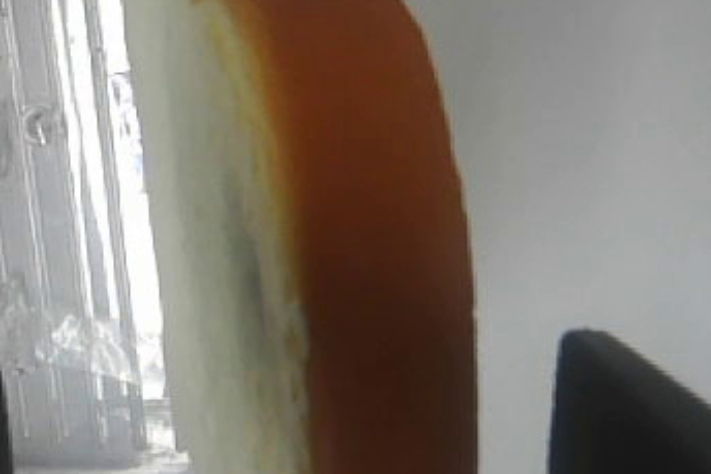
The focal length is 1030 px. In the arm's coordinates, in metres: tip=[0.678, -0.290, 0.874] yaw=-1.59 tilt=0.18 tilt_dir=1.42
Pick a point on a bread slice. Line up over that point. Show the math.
Bread slice: at (302, 311)
Spot straight below the gripper: (263, 415)
Offset right in the picture ≈ 0.005 m
Offset up in the picture ≈ 0.016 m
Picture right, in the arm's axes = (cos(yaw), sin(yaw)) = (cos(-1.59), sin(-1.59)) = (-0.019, -1.000)
Picture up, in the arm's axes = (-sin(yaw), cos(yaw)) = (1.000, -0.019)
Move = offset right * picture right + offset up * picture up = 0.005 * (-0.019, -1.000) + 0.016 * (1.000, -0.019) = (0.016, -0.005) m
New position = tip + move = (0.678, -0.290) + (0.016, -0.005) = (0.694, -0.295) m
Length of the move = sqrt(0.016^2 + (-0.005)^2) = 0.017 m
Lined up already (within 0.02 m)? 0.017 < 0.02, so yes
